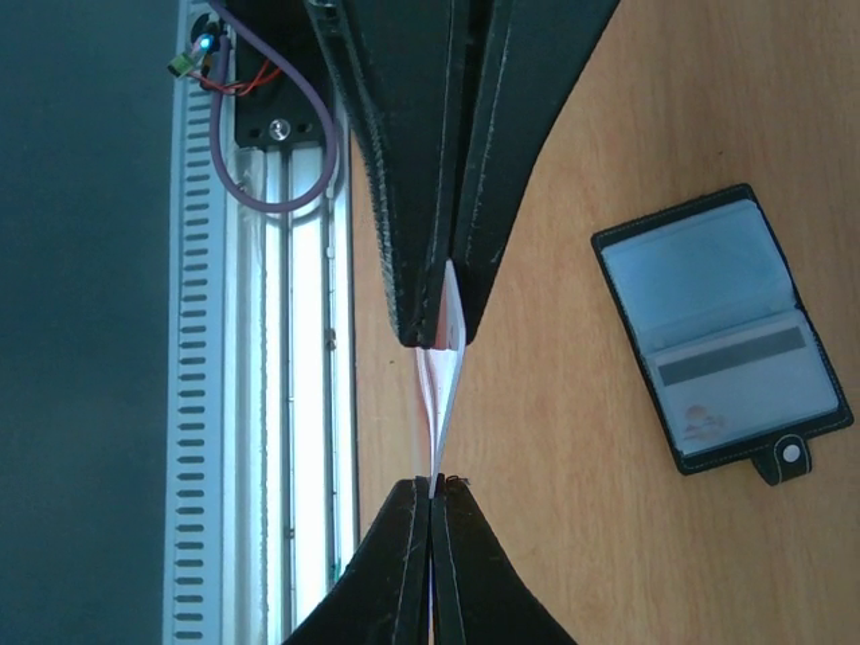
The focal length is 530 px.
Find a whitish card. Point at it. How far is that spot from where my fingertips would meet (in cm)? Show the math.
Where the fingertips would meet: at (429, 506), depth ~ 9.5 cm
Whitish card: at (739, 383), depth ~ 30.7 cm
Ahead = object depth - fingertip depth = 30.7 - 9.5 = 21.2 cm
Right of the fingertips ~ 18.3 cm
Down from the fingertips ~ 0.4 cm
Distance = sqrt(ahead**2 + right**2 + down**2) = sqrt(21.2**2 + 18.3**2 + 0.4**2) = 28.0 cm
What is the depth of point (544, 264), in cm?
34.1
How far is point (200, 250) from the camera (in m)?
0.370
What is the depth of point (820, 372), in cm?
30.4
